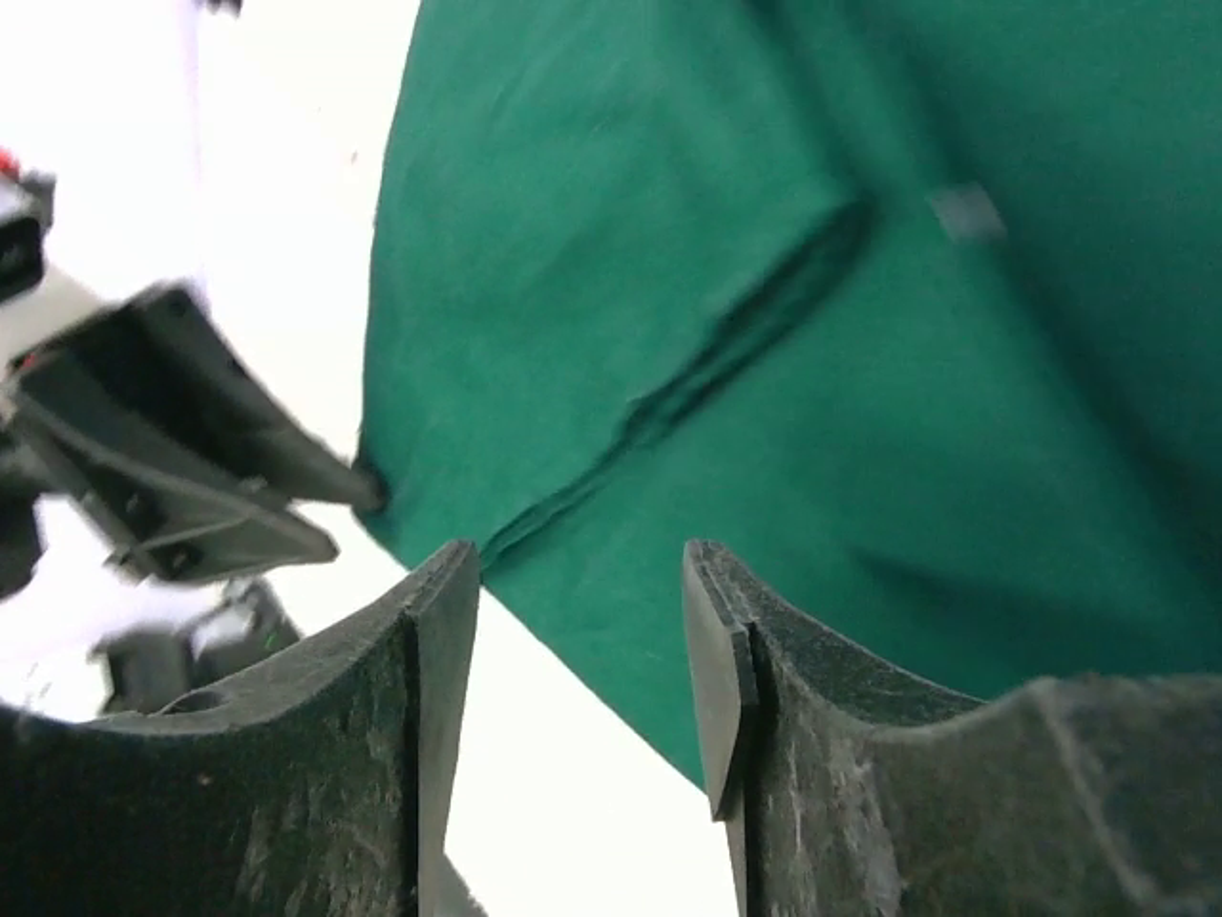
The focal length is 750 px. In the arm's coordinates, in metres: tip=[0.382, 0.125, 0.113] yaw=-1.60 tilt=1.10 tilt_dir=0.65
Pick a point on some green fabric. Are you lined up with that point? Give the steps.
Green fabric: at (684, 304)
Where the gripper would land if lowered straight down: (738, 523)
Gap right in the image ~ -0.010 m
Gap up in the image ~ 0.052 m
Image right, in the arm's axes = (cos(yaw), sin(yaw)) = (cos(-1.60), sin(-1.60)) = (-0.029, -1.000)
Image up, in the arm's axes = (-sin(yaw), cos(yaw)) = (1.000, -0.029)
Move = gap right * image right + gap up * image up = -0.010 * (-0.029, -1.000) + 0.052 * (1.000, -0.029) = (0.052, 0.008) m
Target = tip + move = (0.382, 0.125) + (0.052, 0.008) = (0.434, 0.133) m
Distance to move = sqrt(0.052**2 + 0.008**2) = 0.053 m
Lined up (within 0.02 m)? 0.053 >= 0.02, so no
